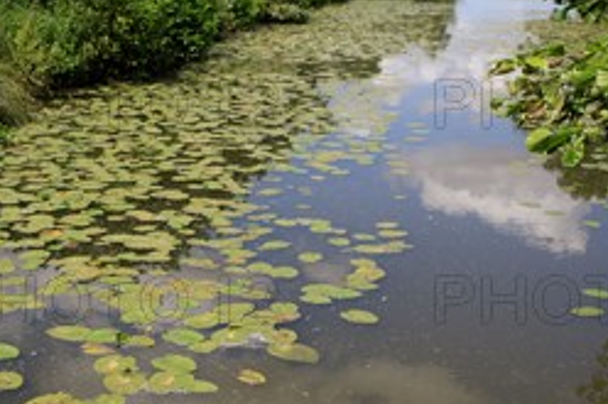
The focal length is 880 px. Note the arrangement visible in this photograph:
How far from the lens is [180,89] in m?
11.8

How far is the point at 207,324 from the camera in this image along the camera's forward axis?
4414 millimetres

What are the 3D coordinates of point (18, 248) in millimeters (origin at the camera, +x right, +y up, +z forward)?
(-1807, -297, 5379)

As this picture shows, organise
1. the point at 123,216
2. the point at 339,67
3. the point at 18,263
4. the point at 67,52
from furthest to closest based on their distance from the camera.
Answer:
the point at 339,67 → the point at 67,52 → the point at 123,216 → the point at 18,263

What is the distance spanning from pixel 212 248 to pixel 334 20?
60.5 ft

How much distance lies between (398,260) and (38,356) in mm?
2374

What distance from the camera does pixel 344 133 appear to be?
9.28m

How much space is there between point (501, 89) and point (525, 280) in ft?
26.2

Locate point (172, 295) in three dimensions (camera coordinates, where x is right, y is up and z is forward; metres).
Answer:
(-0.72, -0.51, 4.78)

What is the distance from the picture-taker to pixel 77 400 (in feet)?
12.0

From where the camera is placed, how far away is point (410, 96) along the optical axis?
38.8 feet

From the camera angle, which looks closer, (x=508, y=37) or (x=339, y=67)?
(x=339, y=67)

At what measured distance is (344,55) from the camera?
16061 millimetres

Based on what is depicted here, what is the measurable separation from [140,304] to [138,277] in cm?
42

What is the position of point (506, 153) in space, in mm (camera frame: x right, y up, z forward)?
(1902, 479, 8732)

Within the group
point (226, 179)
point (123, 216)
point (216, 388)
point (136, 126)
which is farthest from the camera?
point (136, 126)

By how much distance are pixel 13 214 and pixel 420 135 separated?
465cm

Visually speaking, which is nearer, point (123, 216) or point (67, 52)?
point (123, 216)

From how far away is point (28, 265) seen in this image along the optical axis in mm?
5104

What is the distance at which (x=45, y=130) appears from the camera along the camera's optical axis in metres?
8.89

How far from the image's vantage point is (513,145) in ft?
29.9

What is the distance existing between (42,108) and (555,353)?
24.2 ft

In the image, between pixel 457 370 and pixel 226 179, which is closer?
pixel 457 370
